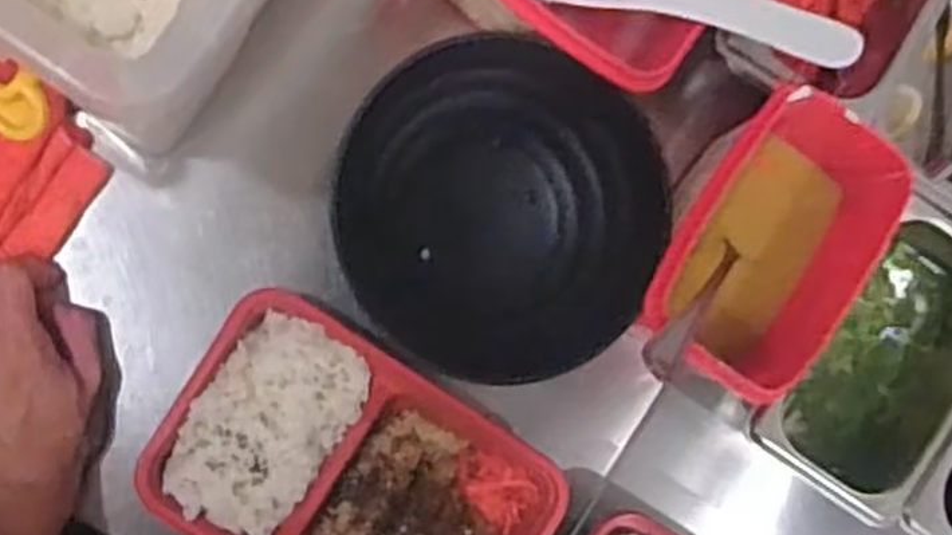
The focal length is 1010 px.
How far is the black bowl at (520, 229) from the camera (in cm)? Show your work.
Edges: (501, 32), (501, 385)
Physical size ≈ 20.3 cm
Apparent size = 385 - 32 = 353 px
Depth = focal length * physical size / apparent size = 1010 * 20.3 / 353 = 58.1 cm
